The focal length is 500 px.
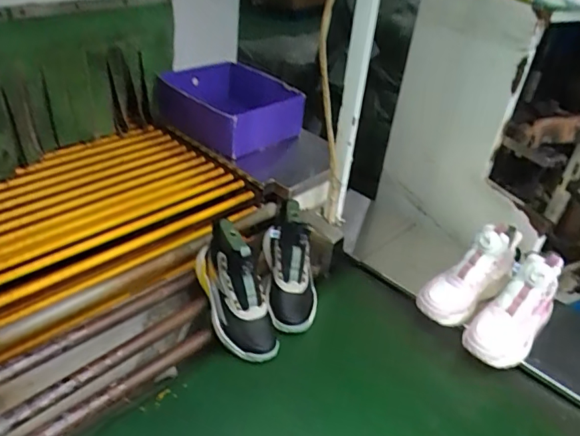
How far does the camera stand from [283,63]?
2484mm

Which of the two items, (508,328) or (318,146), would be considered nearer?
(508,328)

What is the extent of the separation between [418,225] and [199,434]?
2.308ft

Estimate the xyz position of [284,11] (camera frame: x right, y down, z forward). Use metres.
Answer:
(-0.027, -1.109, 2.694)

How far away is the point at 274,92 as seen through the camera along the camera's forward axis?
128.8 cm

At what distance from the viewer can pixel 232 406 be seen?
83.3 cm

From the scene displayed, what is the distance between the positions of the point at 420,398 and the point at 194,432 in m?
0.368

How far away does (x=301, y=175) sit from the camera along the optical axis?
116.3cm

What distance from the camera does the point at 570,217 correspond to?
3.871ft

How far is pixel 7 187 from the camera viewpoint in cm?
109.1

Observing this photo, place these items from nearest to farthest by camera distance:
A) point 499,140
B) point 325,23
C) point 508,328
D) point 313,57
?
point 508,328, point 499,140, point 325,23, point 313,57

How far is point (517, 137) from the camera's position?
42.14 inches

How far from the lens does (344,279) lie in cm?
107.2

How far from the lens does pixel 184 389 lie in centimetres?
84.5

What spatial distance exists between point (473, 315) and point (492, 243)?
13.8 centimetres

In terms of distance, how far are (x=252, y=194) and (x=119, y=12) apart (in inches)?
19.23

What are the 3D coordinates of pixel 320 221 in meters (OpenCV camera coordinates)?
(0.070, 0.009, 1.164)

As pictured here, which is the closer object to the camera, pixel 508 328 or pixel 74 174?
pixel 508 328

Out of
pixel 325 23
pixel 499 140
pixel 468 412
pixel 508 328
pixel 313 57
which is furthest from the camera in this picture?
pixel 313 57

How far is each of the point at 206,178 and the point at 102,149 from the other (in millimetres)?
266

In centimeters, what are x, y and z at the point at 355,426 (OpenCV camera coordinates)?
(10.6, 33.5, 80.8)

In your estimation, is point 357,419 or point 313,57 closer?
point 357,419

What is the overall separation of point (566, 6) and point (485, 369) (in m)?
0.591
